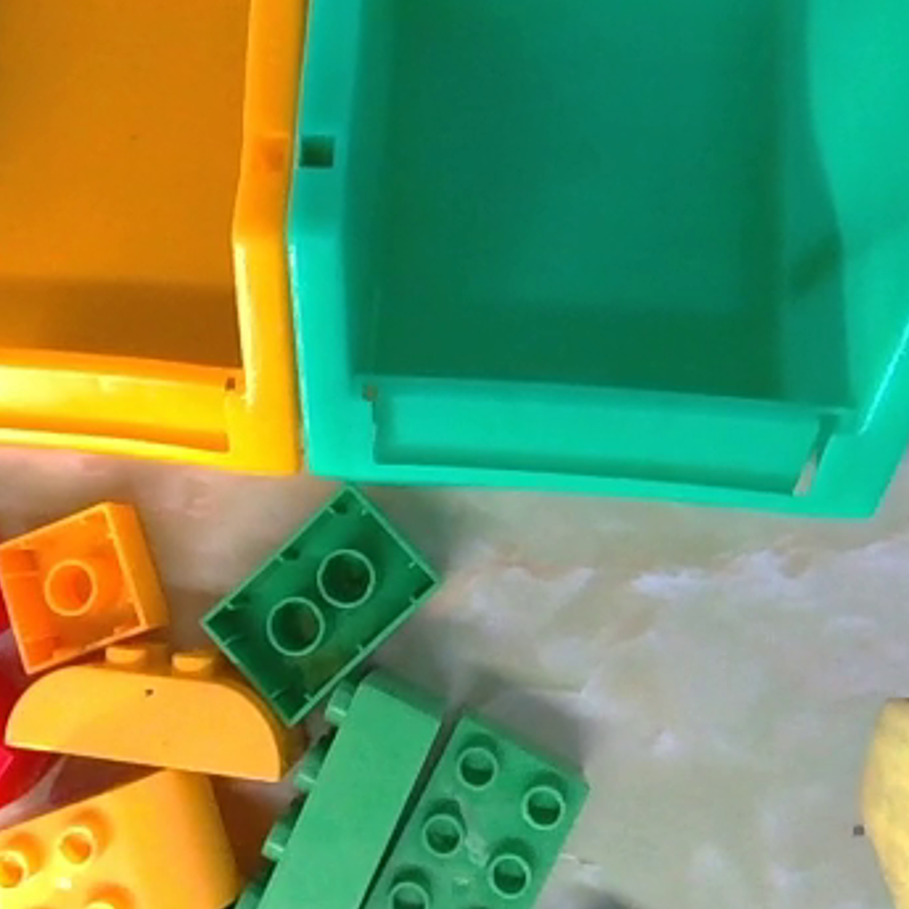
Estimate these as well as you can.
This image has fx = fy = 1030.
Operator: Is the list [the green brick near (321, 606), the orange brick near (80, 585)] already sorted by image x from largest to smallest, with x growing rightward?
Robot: yes
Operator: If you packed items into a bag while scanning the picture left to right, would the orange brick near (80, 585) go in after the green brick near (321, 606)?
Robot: no
